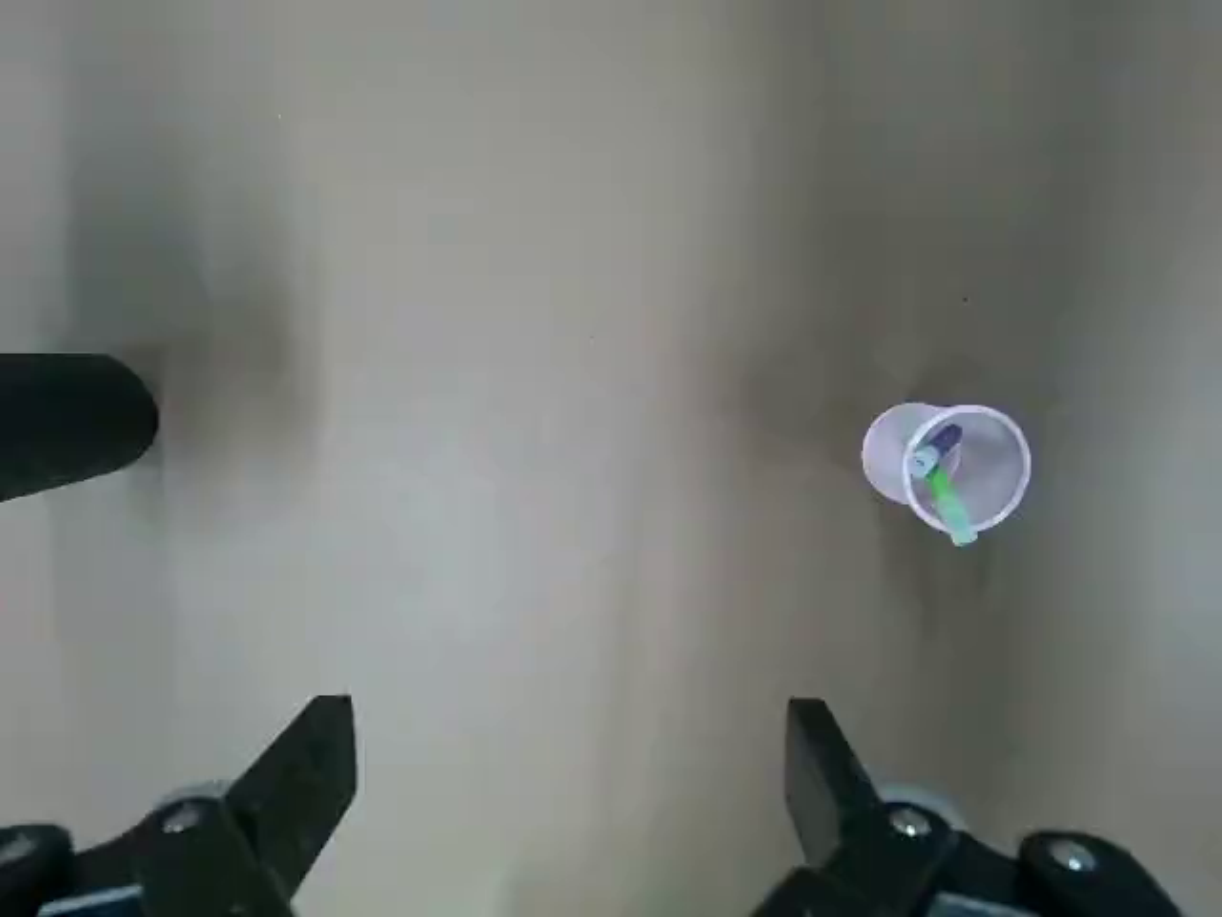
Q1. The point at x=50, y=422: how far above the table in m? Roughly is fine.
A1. 0.14 m

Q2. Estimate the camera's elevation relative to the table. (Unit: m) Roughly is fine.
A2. 0.60 m

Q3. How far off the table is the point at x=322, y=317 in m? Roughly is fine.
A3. 0.00 m

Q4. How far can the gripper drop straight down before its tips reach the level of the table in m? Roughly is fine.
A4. 0.45 m

